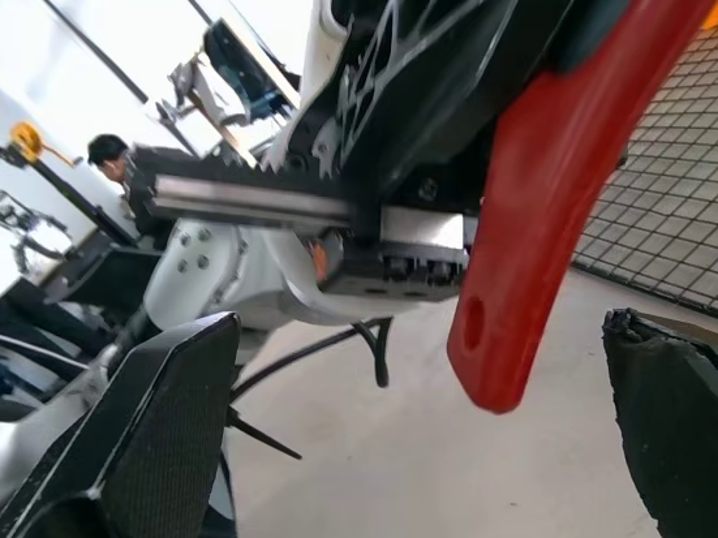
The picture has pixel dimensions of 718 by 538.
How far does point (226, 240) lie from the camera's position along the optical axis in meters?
0.200

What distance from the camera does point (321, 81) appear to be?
138mm

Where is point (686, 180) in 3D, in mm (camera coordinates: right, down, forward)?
(161, -44, 249)

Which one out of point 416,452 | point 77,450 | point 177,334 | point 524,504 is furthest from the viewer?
point 416,452

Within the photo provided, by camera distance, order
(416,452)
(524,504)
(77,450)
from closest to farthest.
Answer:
(77,450)
(524,504)
(416,452)

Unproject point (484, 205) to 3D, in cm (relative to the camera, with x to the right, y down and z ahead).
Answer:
(1.9, -1.0, 7.7)

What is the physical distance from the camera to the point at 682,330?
0.265ft

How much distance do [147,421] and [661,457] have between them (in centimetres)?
7.4

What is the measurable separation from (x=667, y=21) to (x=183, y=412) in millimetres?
77

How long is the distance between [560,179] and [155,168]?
0.236 ft

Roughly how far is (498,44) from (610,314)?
0.056 m

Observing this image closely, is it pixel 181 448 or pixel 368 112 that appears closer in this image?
pixel 181 448

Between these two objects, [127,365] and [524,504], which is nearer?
[127,365]

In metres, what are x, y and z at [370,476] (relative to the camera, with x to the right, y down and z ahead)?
(0.006, 0.103, 0.253)

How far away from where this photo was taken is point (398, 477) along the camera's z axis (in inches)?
9.52

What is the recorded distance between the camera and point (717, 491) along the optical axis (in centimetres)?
6.5

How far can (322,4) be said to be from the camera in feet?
0.437

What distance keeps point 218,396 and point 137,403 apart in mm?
23

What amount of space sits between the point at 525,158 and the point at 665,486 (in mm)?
54

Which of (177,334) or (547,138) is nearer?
(547,138)

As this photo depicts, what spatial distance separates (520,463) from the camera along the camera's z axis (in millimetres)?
204

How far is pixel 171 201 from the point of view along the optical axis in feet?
0.321

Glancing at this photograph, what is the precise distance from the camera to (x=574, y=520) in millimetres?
174
